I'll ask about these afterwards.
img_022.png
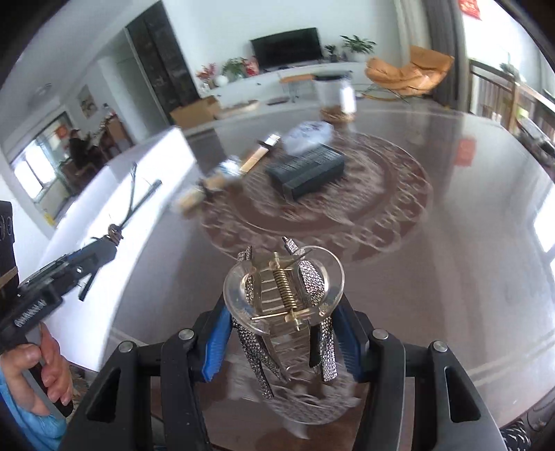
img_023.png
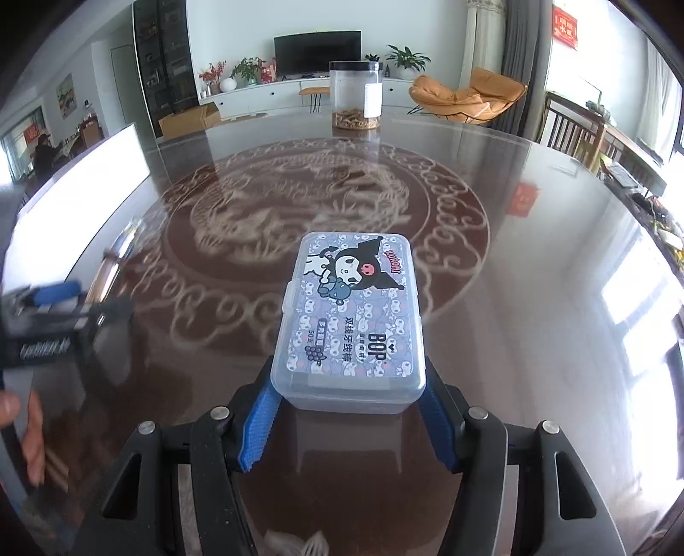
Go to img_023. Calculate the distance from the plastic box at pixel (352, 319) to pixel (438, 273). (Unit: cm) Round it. 9 cm.
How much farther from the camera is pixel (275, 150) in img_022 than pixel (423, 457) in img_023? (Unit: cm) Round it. 29 cm.
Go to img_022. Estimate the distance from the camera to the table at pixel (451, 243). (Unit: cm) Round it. 19 cm.
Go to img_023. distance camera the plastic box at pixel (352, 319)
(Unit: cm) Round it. 10 cm.
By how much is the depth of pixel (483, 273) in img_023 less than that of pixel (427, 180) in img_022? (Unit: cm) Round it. 9 cm.
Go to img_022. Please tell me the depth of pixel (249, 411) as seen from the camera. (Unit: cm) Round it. 14 cm.
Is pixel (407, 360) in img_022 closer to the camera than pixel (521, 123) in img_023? Yes.
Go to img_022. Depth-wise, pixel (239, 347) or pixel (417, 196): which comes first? Pixel (239, 347).
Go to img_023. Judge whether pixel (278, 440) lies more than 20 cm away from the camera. No.
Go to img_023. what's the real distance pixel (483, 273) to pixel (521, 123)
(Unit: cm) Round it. 264 cm.
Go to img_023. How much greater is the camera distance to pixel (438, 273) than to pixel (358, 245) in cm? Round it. 5 cm.
